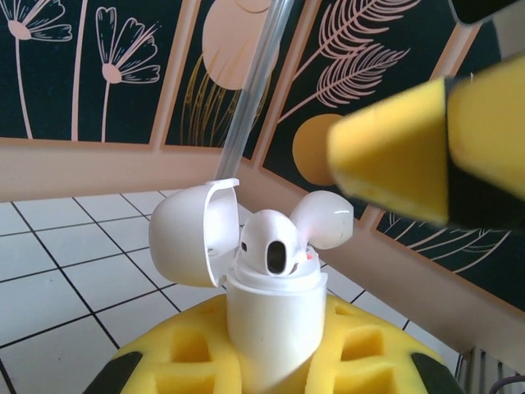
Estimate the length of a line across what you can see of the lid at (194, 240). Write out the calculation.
True size: about 2.6 cm
Edge pixels: (194, 187), (194, 286)
Size in the image = 286 - 187 = 99 px
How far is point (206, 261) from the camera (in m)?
0.076
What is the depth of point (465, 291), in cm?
64.9
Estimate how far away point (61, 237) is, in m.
0.515
